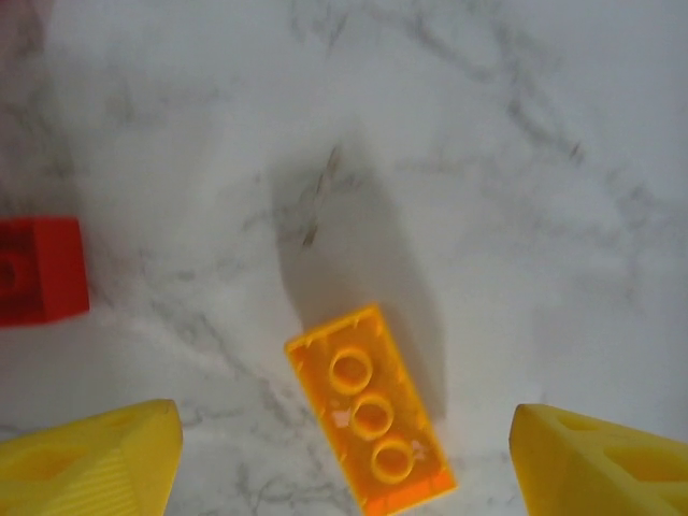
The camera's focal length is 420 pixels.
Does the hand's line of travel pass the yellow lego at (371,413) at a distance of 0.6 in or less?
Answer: nope
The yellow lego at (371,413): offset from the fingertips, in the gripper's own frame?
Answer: right by 0.3 in / down by 1.1 in / forward by 1.2 in
